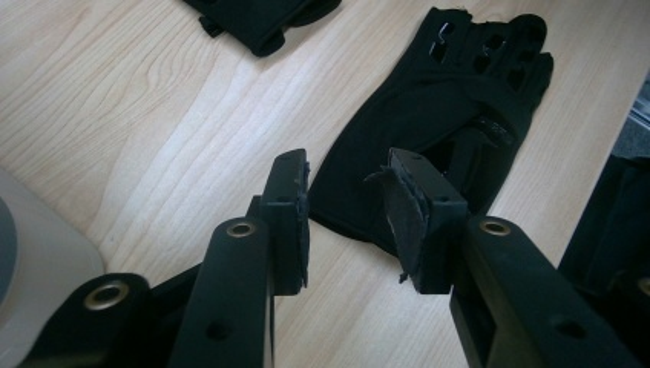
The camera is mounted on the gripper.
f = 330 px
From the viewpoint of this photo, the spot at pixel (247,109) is 219 millimeters away.
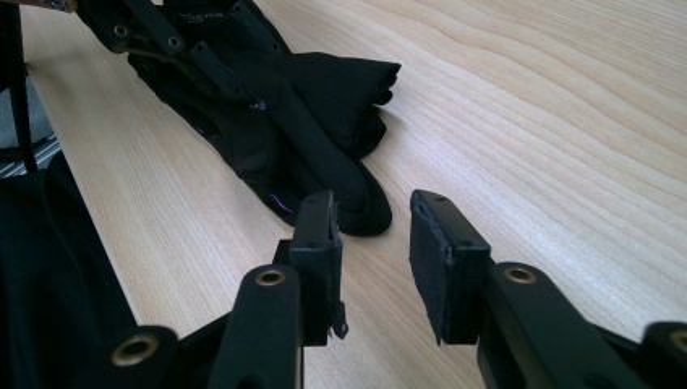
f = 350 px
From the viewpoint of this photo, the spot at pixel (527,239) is 148 millimeters away.
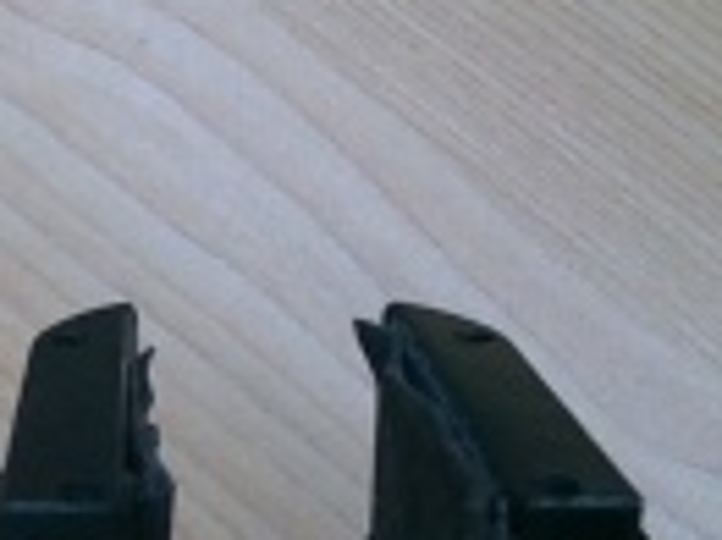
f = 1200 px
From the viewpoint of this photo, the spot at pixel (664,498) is 196 millimeters away.
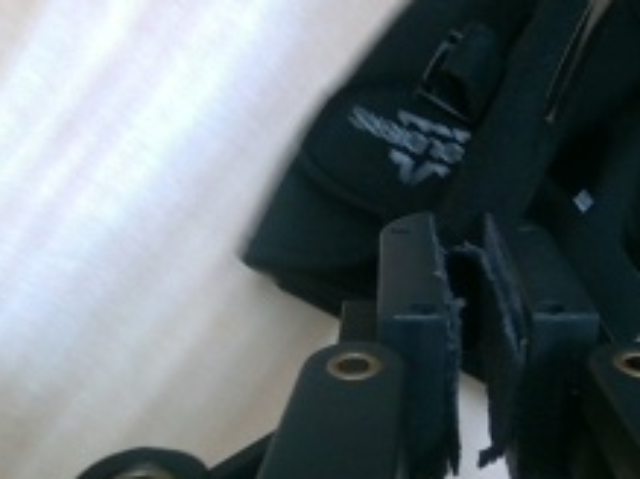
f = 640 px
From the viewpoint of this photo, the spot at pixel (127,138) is 187 millimeters away.
